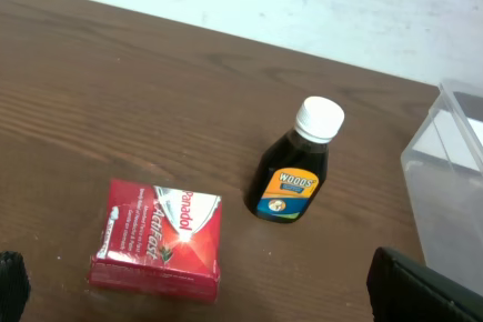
The lateral move that lines the hand up with the white cap near column 320, row 118 is 9.1 centimetres right.
Only counting the approach direction, the red box near column 159, row 240 is forward of the fingertip plane by 11.4 centimetres.
In the pointing direction, the distance still to close between the jaws and the white cap near column 320, row 118 is 16.0 centimetres.
To grasp the red box near column 159, row 240, the jaws have to slide left.
